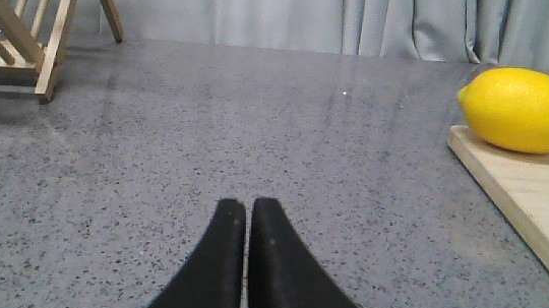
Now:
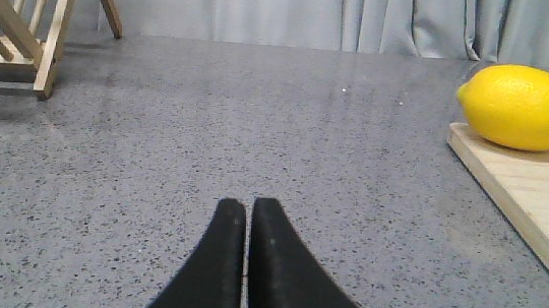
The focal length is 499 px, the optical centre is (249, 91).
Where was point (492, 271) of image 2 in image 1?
[493, 273]
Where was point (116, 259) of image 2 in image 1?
[118, 261]
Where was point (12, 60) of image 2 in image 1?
[14, 64]
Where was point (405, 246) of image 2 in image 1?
[406, 248]
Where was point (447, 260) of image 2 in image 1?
[448, 262]
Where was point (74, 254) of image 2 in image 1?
[76, 256]
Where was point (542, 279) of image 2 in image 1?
[543, 280]
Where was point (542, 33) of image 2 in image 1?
[542, 36]
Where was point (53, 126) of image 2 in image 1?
[54, 129]
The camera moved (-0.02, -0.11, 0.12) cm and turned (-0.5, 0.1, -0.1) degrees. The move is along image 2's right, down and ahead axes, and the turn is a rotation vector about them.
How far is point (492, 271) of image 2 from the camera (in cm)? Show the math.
Same point in image 1: (493, 273)
Lens distortion: small
Without the rotation = (493, 273) rotated by (0.5, -0.1, 0.1) degrees = (491, 268)
Disparity in y = 268 - 271 = -3 px, too small to triangulate
Depth ≈ 27.3 cm
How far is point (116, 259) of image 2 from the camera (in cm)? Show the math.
Same point in image 1: (118, 261)
Lens distortion: small
Without the rotation = (118, 261) rotated by (0.5, -0.1, 0.1) degrees = (117, 256)
Disparity in y = 256 - 259 = -3 px, too small to triangulate
Depth ≈ 26.2 cm
